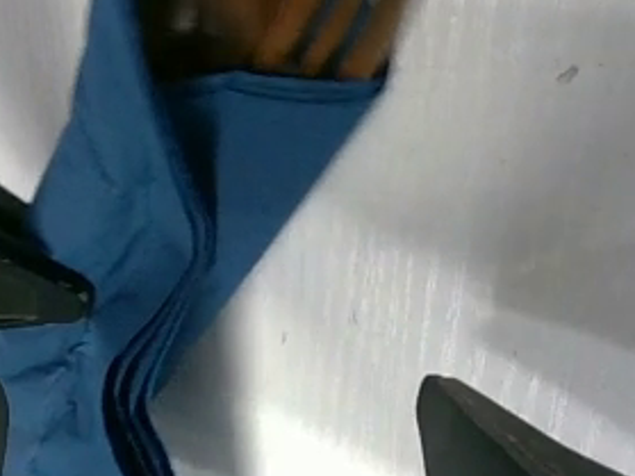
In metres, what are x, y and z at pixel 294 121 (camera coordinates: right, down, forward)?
(-0.005, -0.021, 0.166)

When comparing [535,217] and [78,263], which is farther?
[78,263]

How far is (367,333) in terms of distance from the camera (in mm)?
181

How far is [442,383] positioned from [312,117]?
54 mm

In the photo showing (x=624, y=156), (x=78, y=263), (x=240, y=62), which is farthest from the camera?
(x=78, y=263)

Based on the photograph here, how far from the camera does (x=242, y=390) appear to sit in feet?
0.69

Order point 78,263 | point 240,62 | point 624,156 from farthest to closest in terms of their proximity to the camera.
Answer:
point 78,263 → point 240,62 → point 624,156

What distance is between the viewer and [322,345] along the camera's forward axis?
18.9 cm

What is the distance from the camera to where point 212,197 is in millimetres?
181

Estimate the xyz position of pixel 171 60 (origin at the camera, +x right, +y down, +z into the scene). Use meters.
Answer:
(-0.029, -0.035, 0.177)

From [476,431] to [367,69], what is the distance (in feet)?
0.22

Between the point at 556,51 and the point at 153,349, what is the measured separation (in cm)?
10.9

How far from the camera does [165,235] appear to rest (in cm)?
19.0

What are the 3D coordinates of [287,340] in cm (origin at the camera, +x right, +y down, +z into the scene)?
(-0.7, 2.3, 19.5)

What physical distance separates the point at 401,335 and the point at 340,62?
5.4cm

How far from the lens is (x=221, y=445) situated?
22.0cm

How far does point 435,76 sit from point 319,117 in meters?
0.02

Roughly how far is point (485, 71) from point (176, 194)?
65mm

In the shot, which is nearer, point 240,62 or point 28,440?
point 240,62

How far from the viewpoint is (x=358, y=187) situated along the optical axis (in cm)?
17.2

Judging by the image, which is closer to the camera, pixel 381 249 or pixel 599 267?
pixel 599 267

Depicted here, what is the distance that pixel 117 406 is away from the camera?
0.21 m

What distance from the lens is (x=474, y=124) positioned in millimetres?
154
